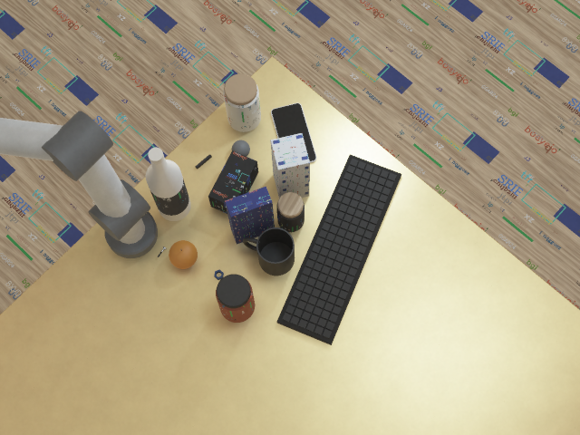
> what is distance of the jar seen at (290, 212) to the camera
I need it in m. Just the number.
2.09
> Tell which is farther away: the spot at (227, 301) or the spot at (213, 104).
spot at (213, 104)
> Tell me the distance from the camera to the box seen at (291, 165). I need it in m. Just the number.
2.03
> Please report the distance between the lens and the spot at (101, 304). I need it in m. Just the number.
2.13
